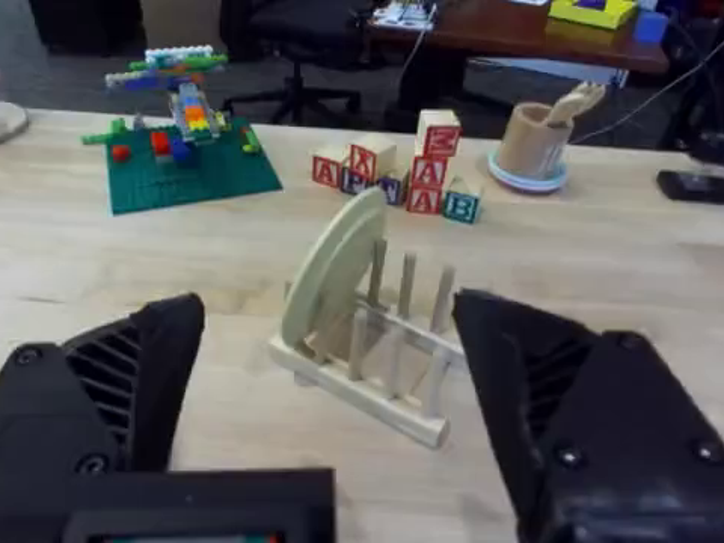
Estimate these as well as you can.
point [338, 192] camera range (cm) = 54.3
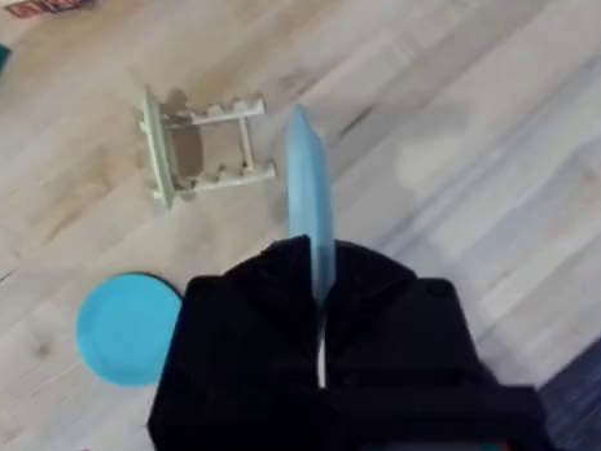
the wooden dish rack at [206, 144] camera range (cm) = 49.9
